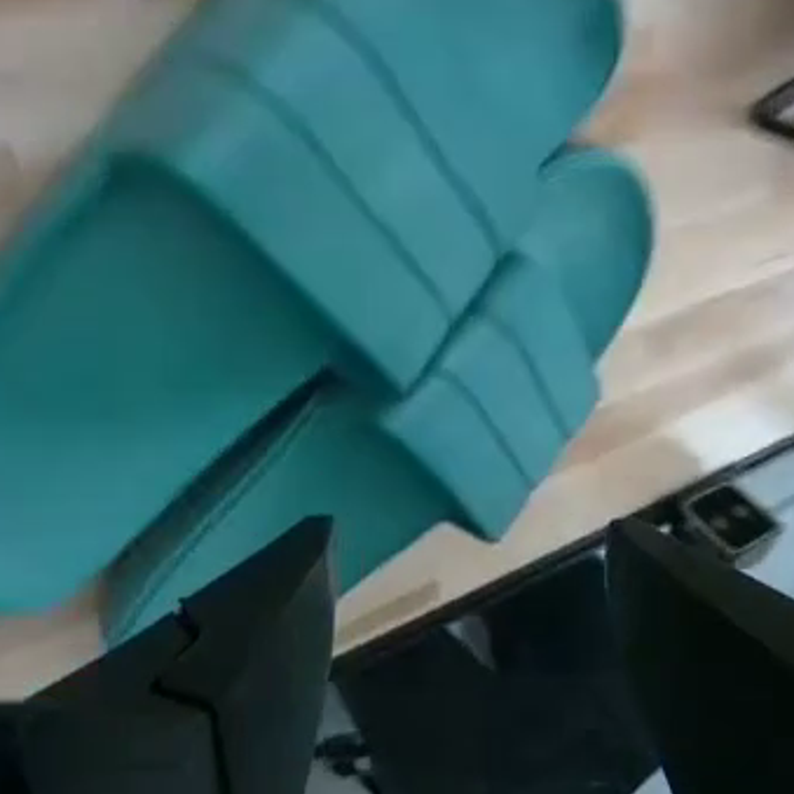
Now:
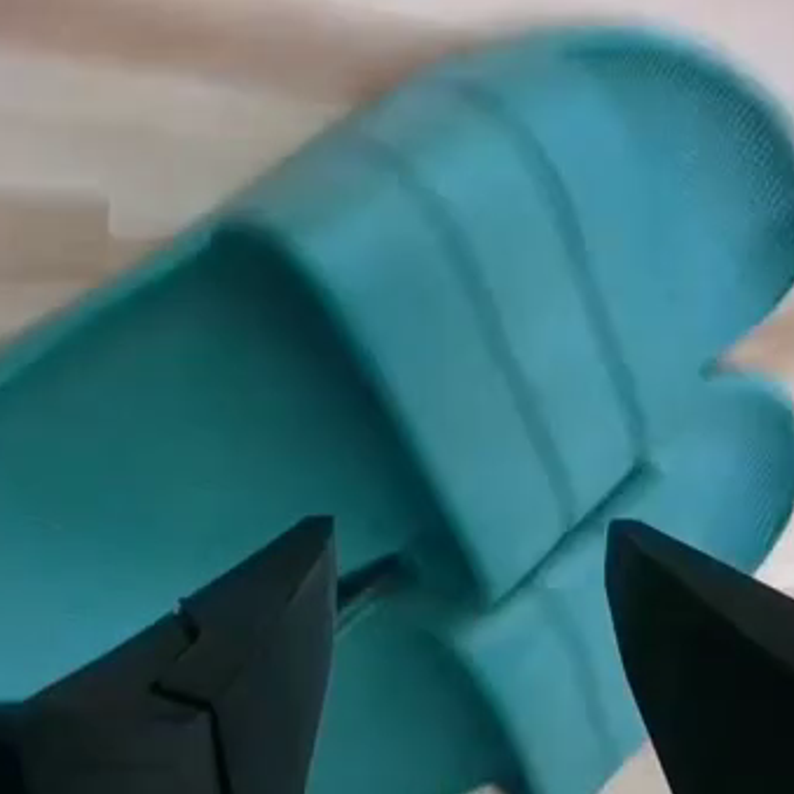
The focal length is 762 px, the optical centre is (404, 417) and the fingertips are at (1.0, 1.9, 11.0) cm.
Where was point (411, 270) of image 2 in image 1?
[271, 159]
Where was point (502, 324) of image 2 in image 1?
[352, 183]
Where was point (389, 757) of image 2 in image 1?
[362, 521]
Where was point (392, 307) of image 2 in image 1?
[266, 199]
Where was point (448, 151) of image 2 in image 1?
[277, 49]
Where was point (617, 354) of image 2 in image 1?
[457, 180]
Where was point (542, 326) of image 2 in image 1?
[388, 176]
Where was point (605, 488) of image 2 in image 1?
[475, 287]
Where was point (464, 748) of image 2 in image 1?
[414, 498]
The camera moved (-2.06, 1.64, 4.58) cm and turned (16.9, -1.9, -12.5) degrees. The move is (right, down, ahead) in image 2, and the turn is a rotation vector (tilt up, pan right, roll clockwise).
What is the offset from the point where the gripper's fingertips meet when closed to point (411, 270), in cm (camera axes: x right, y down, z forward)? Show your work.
Same point in image 1: (271, 159)
Lens distortion: small
Corrected for the turn = (271, 159) rotated by (-16.9, 1.9, 12.5) degrees = (335, 374)
Disparity in y = 374 − 270 = 104 px
Pixels from centre = 374 − 417 = -43 px
Depth = (focal length × move down − pixels from centre × move ahead) ÷ disparity = (762 × 1.64 − (-43) × 4.58) ÷ 104 = (1249.68 − (-196.94)) ÷ 104 = 1446.62 ÷ 104 = 13.9 cm
Right of the camera = (x − centre x) × depth ÷ focal length = (411 − 404) × 13.9 ÷ 762 = 0.1 cm
Down from the camera = (y − centre y) × depth ÷ focal length = (270 − 417) × 13.9 ÷ 762 = -2.7 cm
Offset = (right, down, depth) − fingertips = (0.1, -2.7, 13.9) − (1.0, 1.9, 11.0) = (-0.9, -4.6, 2.9) cm
Between the fingers? no
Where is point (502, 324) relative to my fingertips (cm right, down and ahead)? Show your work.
Same point in image 1: (352, 183)
Lens distortion: small
Corrected for the turn = (352, 183) rotated by (-16.9, 1.9, 12.5) degrees = (405, 410)
Disparity in x = 405 − 502 = -97 px
Pixels from centre = 405 − 404 = 1 px
Depth = (focal length × move right − pixels from centre × move ahead) ÷ disparity = (762 × (-2.06) − 1 × 4.58) ÷ (-97) = (-1569.72 − 4.58) ÷ (-97) = -1574.3 ÷ (-97) = 16.2 cm
Right of the camera = (x − centre x) × depth ÷ focal length = (502 − 404) × 16.2 ÷ 762 = 2.1 cm
Down from the camera = (y − centre y) × depth ÷ focal length = (324 − 417) × 16.2 ÷ 762 = -2.0 cm
Offset = (right, down, depth) − fingertips = (2.1, -2.0, 16.2) − (1.0, 1.9, 11.0) = (1.1, -3.9, 5.2) cm
Between the fingers? no
